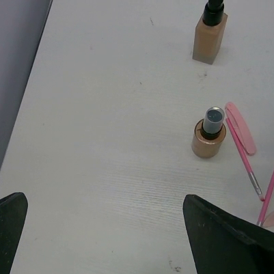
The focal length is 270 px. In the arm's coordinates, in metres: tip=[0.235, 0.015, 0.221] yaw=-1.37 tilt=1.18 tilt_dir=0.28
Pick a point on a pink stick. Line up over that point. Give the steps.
Pink stick: pixel (240, 125)
Going straight down, the gripper lands at: (142, 228)
Gap right in the image: about 0.136 m
Gap up in the image: about 0.131 m
Image right, in the arm's axes = (cos(yaw), sin(yaw)) = (cos(-1.37), sin(-1.37)) = (0.199, -0.980)
Image up, in the arm's axes = (-sin(yaw), cos(yaw)) = (0.980, 0.199)
Move = gap right * image right + gap up * image up = 0.136 * (0.199, -0.980) + 0.131 * (0.980, 0.199) = (0.155, -0.107) m
Target = tip + move = (0.235, 0.015) + (0.155, -0.107) = (0.390, -0.092) m
Length of the move = sqrt(0.155^2 + (-0.107)^2) = 0.188 m
Lined up before the move (within 0.02 m)? 0.188 >= 0.02, so no
